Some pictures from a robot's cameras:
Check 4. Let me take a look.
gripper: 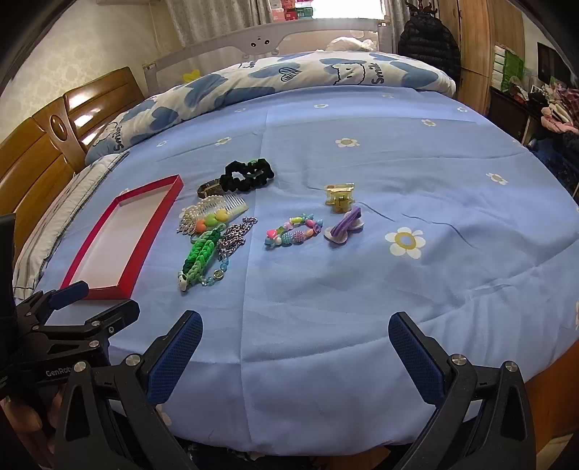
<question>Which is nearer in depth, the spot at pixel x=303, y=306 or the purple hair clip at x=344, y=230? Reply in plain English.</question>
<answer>The spot at pixel x=303, y=306 and the purple hair clip at x=344, y=230 differ in depth, and the closer of them is the spot at pixel x=303, y=306.</answer>
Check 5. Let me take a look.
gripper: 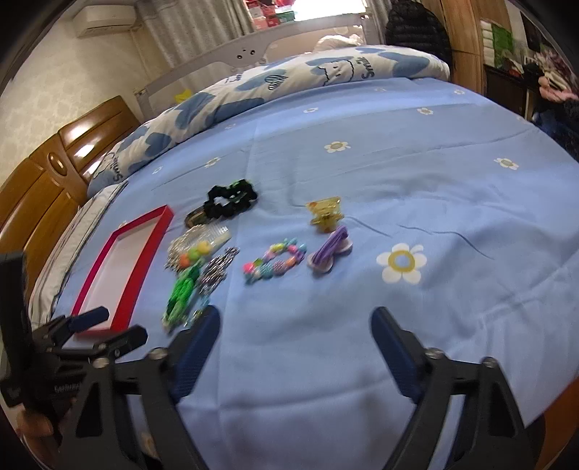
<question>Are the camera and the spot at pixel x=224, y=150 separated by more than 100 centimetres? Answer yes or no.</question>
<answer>no</answer>
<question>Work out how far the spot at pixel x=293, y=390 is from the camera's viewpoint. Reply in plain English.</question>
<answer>The camera depth at the spot at pixel x=293, y=390 is 14.5 centimetres.</answer>
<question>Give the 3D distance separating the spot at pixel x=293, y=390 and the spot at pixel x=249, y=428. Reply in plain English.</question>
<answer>Measured point to point, the spot at pixel x=293, y=390 and the spot at pixel x=249, y=428 are 5.0 centimetres apart.</answer>
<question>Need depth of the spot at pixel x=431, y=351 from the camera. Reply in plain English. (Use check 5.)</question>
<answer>Along the camera's viewing axis, the spot at pixel x=431, y=351 is 6.9 centimetres out.</answer>
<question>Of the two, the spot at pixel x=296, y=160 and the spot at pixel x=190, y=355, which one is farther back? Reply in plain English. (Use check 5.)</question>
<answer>Of the spot at pixel x=296, y=160 and the spot at pixel x=190, y=355, the more distant from the viewpoint is the spot at pixel x=296, y=160.</answer>
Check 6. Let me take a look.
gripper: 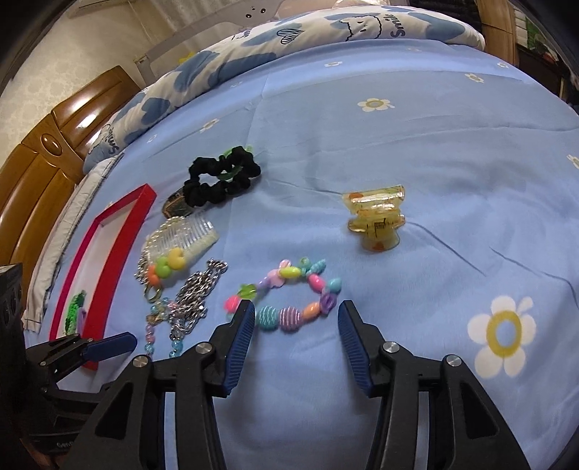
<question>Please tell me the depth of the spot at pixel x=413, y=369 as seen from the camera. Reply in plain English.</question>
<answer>From the look of it, the spot at pixel x=413, y=369 is 6.1 centimetres from the camera.</answer>
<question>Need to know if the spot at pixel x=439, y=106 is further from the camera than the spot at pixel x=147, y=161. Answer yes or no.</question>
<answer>no</answer>
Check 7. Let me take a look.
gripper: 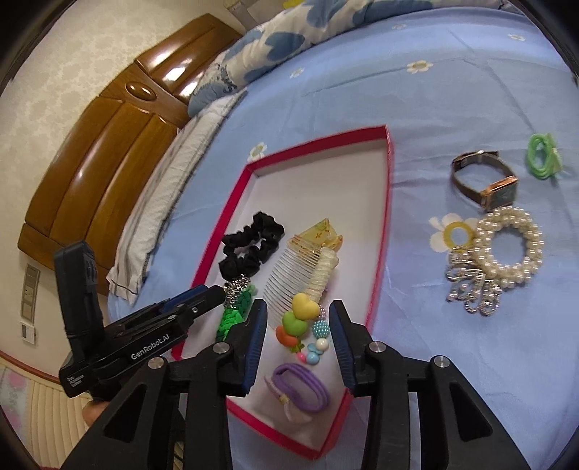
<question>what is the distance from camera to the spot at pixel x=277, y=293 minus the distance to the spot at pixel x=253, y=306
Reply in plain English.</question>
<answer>Compared with the spot at pixel x=253, y=306, the spot at pixel x=277, y=293 is farther from the lens by 9.2 centimetres.</answer>
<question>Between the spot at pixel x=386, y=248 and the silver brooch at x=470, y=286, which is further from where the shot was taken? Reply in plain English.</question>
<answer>In this photo, of the silver brooch at x=470, y=286 and the spot at pixel x=386, y=248, the more distant one is the spot at pixel x=386, y=248.</answer>
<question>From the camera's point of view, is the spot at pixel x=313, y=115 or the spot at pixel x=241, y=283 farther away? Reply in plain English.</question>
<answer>Of the pair the spot at pixel x=241, y=283 and the spot at pixel x=313, y=115, the one farther out is the spot at pixel x=313, y=115.</answer>
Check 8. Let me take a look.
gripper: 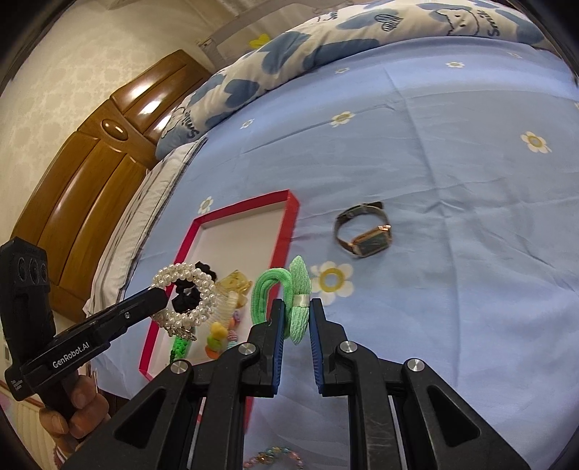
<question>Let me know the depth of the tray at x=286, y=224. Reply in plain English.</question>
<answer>The distance from the camera to the tray at x=286, y=224 comes out to 25.4 centimetres.</answer>
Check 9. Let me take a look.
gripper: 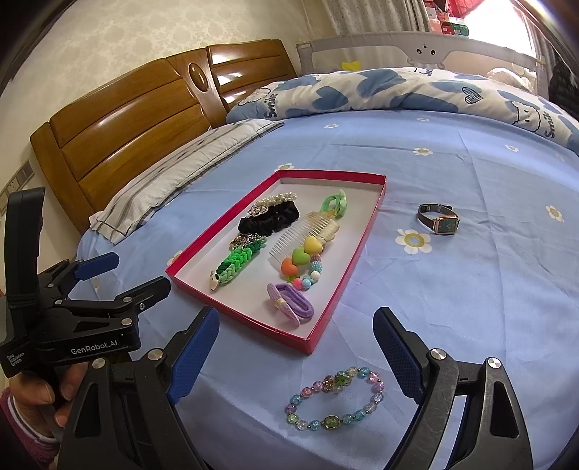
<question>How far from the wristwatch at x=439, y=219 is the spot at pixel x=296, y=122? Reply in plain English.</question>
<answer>The spot at pixel x=296, y=122 and the wristwatch at x=439, y=219 are 75.7 centimetres apart.</answer>
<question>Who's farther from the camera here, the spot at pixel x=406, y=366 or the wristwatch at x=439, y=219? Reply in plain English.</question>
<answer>Seen from the camera, of the spot at pixel x=406, y=366 and the wristwatch at x=439, y=219 the further one is the wristwatch at x=439, y=219.</answer>
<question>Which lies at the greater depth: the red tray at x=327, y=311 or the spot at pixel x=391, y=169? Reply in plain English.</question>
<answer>Looking at the red tray at x=327, y=311 and the spot at pixel x=391, y=169, the one further back is the spot at pixel x=391, y=169.</answer>
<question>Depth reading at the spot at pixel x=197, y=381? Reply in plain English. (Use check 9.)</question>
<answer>The spot at pixel x=197, y=381 appears at a camera distance of 16.6 centimetres.</answer>
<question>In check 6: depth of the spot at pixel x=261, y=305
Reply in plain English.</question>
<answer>The spot at pixel x=261, y=305 sits 13.9 centimetres from the camera.</answer>
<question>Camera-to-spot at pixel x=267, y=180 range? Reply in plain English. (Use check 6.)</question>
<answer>From the look of it, the spot at pixel x=267, y=180 is 21.5 centimetres from the camera.</answer>
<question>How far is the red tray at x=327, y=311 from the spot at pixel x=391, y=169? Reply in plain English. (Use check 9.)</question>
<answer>The straight-line distance between the red tray at x=327, y=311 and the spot at pixel x=391, y=169 is 32.2 centimetres.</answer>
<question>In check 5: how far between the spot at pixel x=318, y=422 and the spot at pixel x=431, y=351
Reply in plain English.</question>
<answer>The spot at pixel x=431, y=351 lies at a distance from the spot at pixel x=318, y=422 of about 10.8 centimetres.</answer>
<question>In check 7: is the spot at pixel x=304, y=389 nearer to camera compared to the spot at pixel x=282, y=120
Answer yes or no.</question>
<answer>yes</answer>
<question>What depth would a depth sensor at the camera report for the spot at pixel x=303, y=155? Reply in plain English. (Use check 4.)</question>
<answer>The camera is separated from the spot at pixel x=303, y=155 by 40.8 centimetres.</answer>
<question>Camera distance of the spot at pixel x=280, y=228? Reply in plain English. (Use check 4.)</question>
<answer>Measured from the camera, the spot at pixel x=280, y=228 is 26.2 centimetres away.</answer>
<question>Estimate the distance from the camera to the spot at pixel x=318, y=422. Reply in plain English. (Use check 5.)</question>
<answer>Along the camera's viewing axis, the spot at pixel x=318, y=422 is 12.4 centimetres out.</answer>
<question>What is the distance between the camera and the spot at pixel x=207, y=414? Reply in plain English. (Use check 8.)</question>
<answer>From the lens, the spot at pixel x=207, y=414 is about 4.5 centimetres away.</answer>
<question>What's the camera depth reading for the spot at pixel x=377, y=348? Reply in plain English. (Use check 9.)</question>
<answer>From the lens, the spot at pixel x=377, y=348 is about 15.9 centimetres away.</answer>
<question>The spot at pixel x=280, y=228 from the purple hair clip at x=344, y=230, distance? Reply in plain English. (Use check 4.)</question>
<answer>The estimated distance from the purple hair clip at x=344, y=230 to the spot at pixel x=280, y=228 is 7.5 centimetres.</answer>
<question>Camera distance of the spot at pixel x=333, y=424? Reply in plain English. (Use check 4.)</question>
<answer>The spot at pixel x=333, y=424 appears at a camera distance of 13.1 centimetres.</answer>
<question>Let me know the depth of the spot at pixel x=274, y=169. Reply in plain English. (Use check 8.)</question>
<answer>The spot at pixel x=274, y=169 has a depth from the camera of 36.4 centimetres.</answer>
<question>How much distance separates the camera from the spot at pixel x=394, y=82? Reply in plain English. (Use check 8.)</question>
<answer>The spot at pixel x=394, y=82 sits 32.6 centimetres from the camera.</answer>
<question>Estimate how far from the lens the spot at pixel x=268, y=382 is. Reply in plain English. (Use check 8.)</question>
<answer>From the look of it, the spot at pixel x=268, y=382 is 6.4 centimetres from the camera.</answer>
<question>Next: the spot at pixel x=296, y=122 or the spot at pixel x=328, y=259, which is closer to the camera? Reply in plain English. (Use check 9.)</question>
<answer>In the comparison between the spot at pixel x=296, y=122 and the spot at pixel x=328, y=259, the closer to the camera is the spot at pixel x=328, y=259.</answer>
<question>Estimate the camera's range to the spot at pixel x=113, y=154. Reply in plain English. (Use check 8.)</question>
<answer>The estimated depth of the spot at pixel x=113, y=154 from the camera is 73.9 centimetres.</answer>
